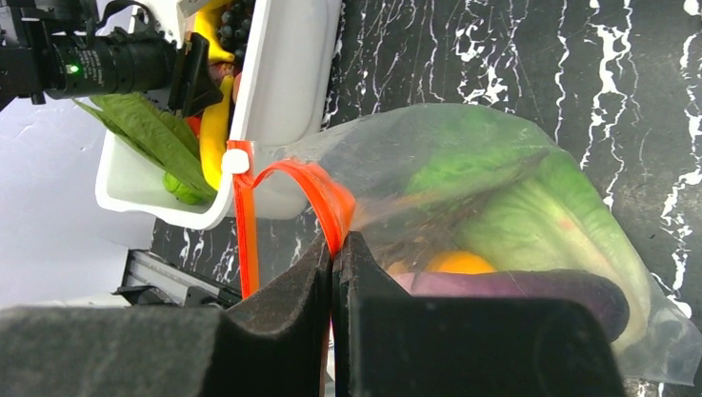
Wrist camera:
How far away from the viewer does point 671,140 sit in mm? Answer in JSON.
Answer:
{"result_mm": 304}
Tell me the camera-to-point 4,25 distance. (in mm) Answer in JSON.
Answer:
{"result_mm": 334}
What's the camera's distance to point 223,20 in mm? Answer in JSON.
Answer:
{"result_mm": 552}
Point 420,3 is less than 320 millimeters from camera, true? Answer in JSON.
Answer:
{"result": false}
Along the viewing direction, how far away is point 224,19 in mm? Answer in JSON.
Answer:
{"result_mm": 547}
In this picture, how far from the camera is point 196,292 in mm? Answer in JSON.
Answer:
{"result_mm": 647}
